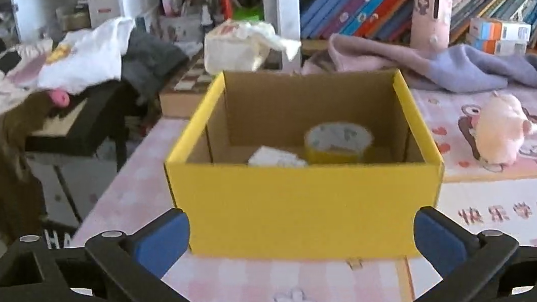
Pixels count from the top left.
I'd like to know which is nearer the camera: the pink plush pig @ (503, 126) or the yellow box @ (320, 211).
It's the yellow box.
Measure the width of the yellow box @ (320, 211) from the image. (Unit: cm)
23.4 cm wide.
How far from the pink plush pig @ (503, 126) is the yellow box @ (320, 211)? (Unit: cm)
Best guess: 28.7 cm.
